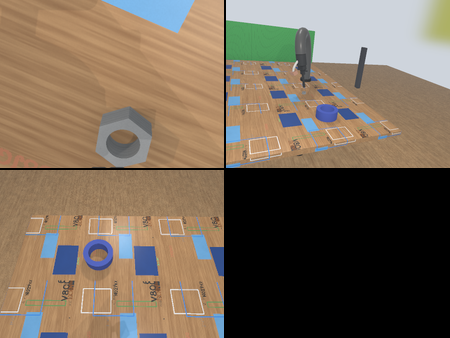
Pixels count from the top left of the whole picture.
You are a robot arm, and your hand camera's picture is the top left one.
the nut located at [121, 150] depth (from camera) = 159 mm.
pixel [57, 151] depth (from camera) = 171 mm.
pixel [74, 158] depth (from camera) = 172 mm.
pixel [34, 109] depth (from camera) = 163 mm.
pixel [136, 139] depth (from camera) = 164 mm.
pixel [200, 126] depth (from camera) = 157 mm.
depth to pixel [134, 104] = 156 mm.
